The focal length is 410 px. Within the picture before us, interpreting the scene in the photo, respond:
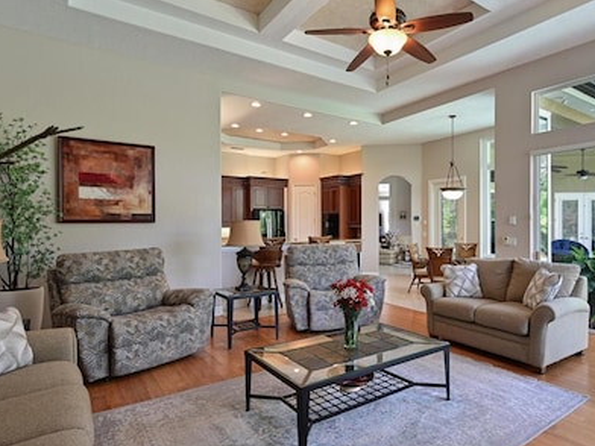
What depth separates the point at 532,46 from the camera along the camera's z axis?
4.35 m

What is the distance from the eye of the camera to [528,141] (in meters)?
4.90

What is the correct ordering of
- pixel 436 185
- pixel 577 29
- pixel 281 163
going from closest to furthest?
pixel 577 29 < pixel 436 185 < pixel 281 163

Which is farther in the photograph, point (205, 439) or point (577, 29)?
point (577, 29)

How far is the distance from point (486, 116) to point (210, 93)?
184 inches

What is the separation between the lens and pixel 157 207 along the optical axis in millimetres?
5359

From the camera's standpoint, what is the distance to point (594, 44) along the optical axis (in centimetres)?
416

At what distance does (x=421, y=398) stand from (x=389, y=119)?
18.3 ft

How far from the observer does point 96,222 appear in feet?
16.5

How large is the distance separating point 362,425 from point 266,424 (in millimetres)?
624

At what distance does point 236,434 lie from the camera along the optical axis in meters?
2.63

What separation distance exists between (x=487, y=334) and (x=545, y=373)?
22.8 inches

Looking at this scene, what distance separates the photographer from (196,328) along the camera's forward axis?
4.06m

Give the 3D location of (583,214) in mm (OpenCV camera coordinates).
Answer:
(3582, -103, 4702)

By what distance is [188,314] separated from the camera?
400cm

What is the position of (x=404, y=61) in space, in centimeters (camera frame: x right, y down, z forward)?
(150, -223, 556)

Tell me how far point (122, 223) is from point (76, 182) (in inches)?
24.8

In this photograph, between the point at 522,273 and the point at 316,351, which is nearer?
the point at 316,351

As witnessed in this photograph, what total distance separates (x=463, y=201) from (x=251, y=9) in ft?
19.5

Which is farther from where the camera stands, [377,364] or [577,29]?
[577,29]

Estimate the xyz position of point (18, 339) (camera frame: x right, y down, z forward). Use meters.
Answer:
(-1.60, 0.68, 2.67)

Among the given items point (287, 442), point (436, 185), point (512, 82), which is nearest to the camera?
point (287, 442)

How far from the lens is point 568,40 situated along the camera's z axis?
4166mm
